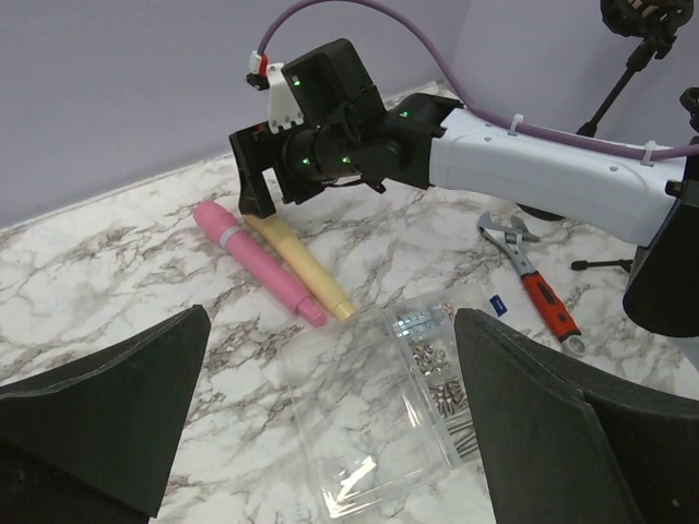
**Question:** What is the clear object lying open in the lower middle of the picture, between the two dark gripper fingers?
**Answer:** A plastic case of small hardware

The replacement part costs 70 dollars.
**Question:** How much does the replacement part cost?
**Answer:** The replacement part costs 70 dollars.

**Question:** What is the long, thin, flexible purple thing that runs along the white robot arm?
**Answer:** A cable

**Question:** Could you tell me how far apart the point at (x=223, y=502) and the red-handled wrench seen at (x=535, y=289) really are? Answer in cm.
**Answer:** 47.6 cm

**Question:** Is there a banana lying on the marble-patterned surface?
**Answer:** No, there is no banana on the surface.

